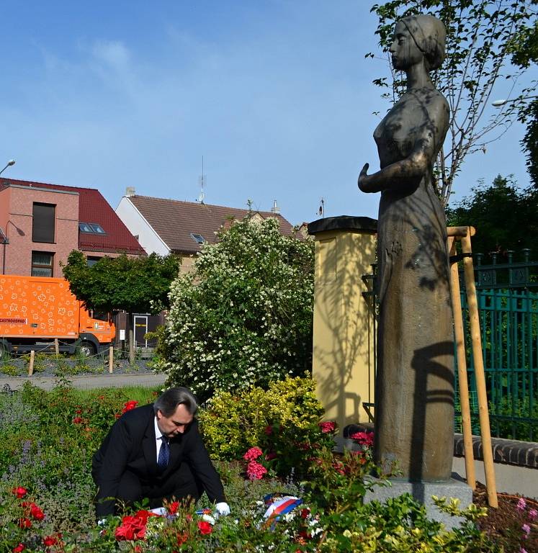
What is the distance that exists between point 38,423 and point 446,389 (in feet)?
20.9

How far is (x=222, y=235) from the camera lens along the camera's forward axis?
11.7m

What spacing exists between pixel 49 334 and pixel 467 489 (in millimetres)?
28407

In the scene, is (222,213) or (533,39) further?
(222,213)

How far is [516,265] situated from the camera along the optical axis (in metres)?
6.05

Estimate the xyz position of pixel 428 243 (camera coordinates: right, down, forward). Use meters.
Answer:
(1.01, -0.21, 4.40)

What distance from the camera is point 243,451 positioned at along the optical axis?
6.98 m

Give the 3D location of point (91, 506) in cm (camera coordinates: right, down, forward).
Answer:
(-128, 165, 498)

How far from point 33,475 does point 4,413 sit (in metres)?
4.02

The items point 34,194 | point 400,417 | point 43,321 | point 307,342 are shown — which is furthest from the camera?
point 34,194

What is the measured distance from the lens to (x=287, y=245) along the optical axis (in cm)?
1145

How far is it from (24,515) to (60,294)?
1111 inches

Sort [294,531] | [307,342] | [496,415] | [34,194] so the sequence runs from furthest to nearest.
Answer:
[34,194] > [307,342] > [496,415] > [294,531]

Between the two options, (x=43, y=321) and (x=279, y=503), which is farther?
(x=43, y=321)

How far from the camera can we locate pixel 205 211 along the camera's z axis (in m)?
48.7

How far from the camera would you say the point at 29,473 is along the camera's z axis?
20.1 feet

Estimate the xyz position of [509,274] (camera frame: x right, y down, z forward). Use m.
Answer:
(2.15, -0.02, 6.22)

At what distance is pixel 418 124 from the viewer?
443 centimetres

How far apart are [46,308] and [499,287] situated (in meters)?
27.1

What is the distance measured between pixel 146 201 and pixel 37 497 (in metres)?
42.7

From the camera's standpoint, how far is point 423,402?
4270 mm

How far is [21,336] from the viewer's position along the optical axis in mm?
30016

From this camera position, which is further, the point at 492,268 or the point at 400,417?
the point at 492,268
